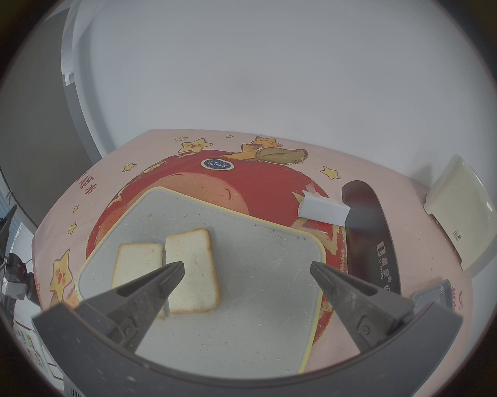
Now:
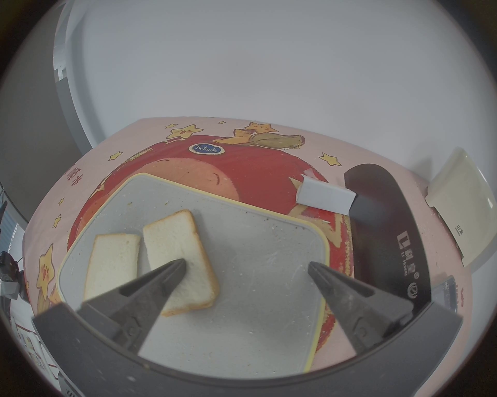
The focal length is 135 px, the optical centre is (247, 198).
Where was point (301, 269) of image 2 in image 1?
[301, 273]
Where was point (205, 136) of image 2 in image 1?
[215, 151]
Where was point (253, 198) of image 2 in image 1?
[260, 212]
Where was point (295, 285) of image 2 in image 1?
[296, 286]
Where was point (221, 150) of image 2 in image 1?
[231, 166]
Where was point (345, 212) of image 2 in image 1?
[342, 224]
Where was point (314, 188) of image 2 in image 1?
[313, 203]
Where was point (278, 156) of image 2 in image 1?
[282, 171]
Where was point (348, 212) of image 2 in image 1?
[344, 224]
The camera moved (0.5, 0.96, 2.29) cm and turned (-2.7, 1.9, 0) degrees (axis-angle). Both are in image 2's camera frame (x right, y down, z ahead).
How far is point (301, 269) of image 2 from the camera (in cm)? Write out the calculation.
Same point in image 1: (301, 273)
Lens distortion: too large to triangulate
Estimated depth ≈ 9.4 cm
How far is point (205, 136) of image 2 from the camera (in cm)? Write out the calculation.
Same point in image 1: (215, 151)
Lens distortion: too large to triangulate
Estimated depth ≈ 24.9 cm
